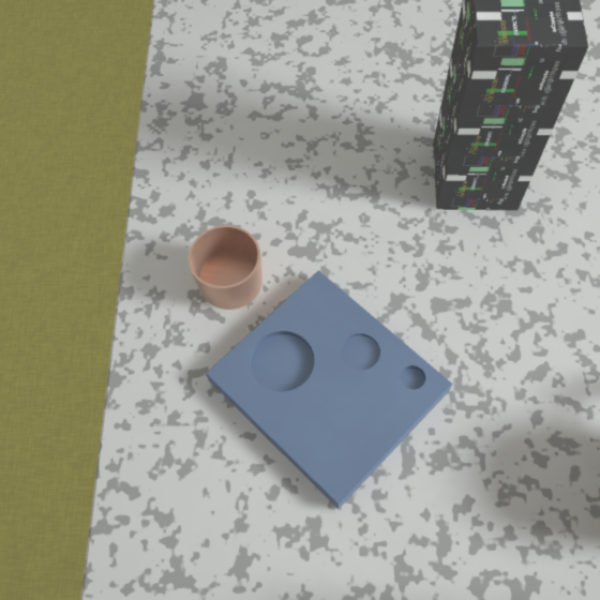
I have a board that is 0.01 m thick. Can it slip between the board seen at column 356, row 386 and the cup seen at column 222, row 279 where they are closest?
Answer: yes
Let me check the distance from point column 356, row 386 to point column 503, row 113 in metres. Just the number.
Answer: 0.19
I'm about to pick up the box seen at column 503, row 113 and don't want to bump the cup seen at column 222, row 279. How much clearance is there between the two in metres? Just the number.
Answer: 0.14
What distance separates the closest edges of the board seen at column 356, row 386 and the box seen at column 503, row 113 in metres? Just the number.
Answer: 0.10
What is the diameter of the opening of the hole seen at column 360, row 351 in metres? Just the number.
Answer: 0.03
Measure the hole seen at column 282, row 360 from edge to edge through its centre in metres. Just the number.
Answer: 0.04
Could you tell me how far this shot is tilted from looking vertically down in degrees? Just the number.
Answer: 26
